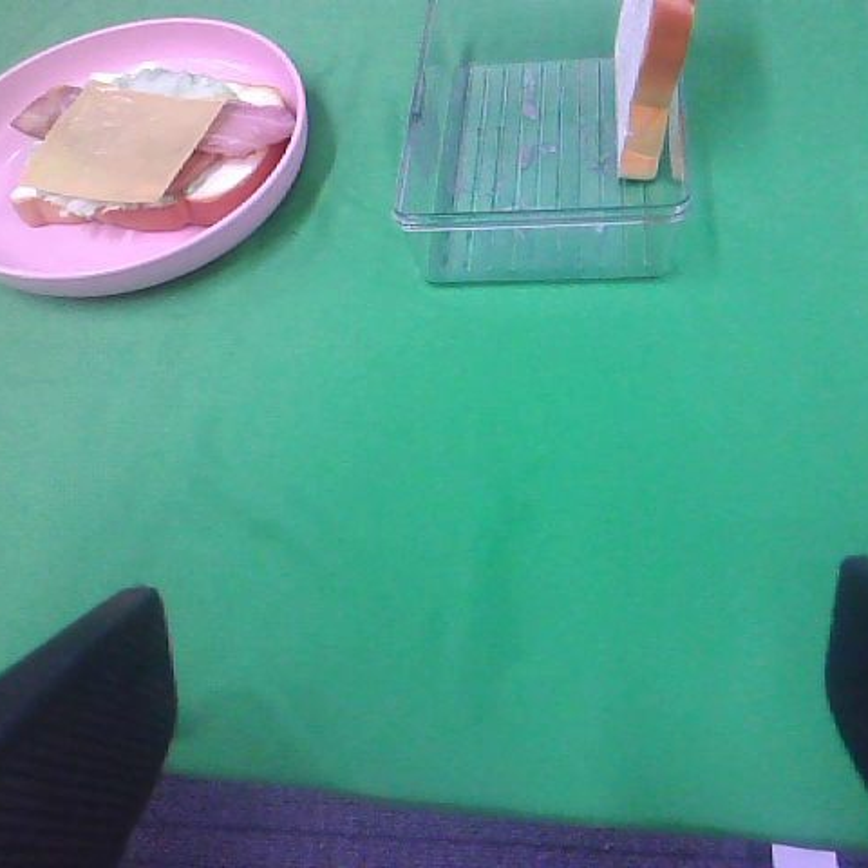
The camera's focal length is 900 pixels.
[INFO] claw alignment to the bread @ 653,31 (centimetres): right by 8, then up by 8
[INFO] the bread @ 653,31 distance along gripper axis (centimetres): 32
